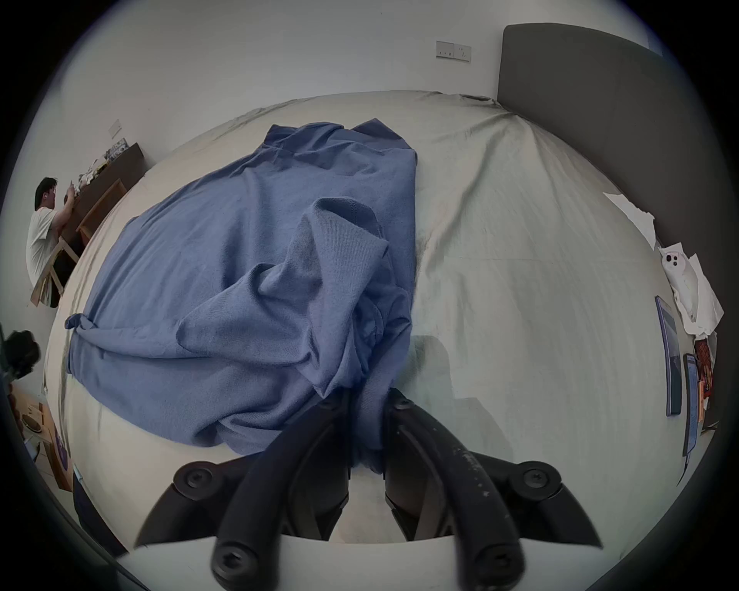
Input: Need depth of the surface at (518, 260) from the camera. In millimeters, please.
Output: Approximately 155 mm.
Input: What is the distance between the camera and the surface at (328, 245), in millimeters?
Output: I'd say 103 mm.
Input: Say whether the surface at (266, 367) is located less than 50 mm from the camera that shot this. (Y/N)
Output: N
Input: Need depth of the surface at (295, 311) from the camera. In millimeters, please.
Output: 122 mm from the camera.
